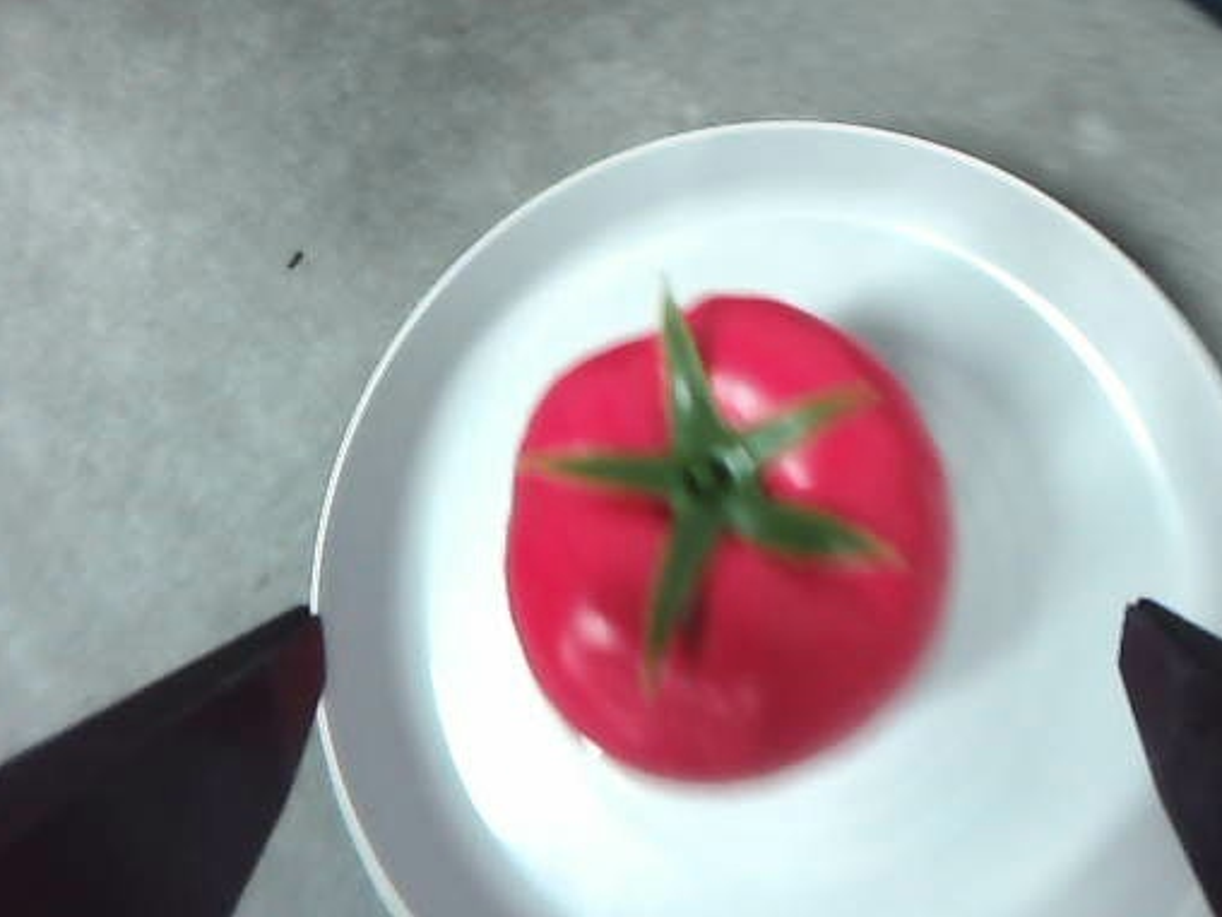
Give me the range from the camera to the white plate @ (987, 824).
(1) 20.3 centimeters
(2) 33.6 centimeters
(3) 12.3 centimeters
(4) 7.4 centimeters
1
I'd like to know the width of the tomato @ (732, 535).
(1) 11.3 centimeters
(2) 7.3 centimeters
2
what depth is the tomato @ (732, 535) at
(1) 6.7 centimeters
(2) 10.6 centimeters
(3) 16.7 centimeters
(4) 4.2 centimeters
3
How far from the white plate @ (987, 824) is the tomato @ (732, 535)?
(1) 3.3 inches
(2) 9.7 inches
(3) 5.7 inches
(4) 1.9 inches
1
